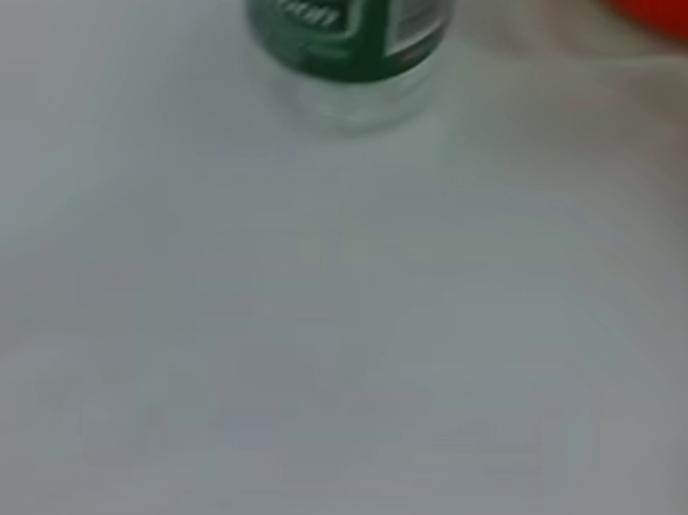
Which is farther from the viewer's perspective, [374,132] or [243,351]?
[374,132]

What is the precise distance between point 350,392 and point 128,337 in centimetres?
6.3

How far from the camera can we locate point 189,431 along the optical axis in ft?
1.071

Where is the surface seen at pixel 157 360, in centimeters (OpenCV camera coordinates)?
(-5.1, 2.8, 33.5)

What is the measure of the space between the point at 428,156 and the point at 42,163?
0.373 feet

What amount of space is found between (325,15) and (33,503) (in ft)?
0.476

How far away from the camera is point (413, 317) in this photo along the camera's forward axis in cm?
34.4

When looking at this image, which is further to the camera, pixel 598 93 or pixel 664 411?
pixel 598 93

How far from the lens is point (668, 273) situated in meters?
0.354

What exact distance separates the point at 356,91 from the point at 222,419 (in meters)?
0.098

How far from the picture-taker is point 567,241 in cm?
35.8

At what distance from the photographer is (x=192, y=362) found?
0.335 metres

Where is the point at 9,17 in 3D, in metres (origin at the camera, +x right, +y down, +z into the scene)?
(-0.104, -0.075, 0.386)

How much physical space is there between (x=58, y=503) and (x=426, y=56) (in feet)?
0.514

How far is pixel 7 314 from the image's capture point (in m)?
0.339

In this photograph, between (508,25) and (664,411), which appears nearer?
(664,411)

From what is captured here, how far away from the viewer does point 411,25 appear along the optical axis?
326 millimetres

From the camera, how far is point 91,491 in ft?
1.044

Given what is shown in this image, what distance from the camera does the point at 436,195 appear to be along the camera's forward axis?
0.363 m

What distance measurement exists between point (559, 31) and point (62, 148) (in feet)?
0.515

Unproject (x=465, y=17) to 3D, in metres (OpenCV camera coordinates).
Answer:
(0.038, -0.076, 0.393)
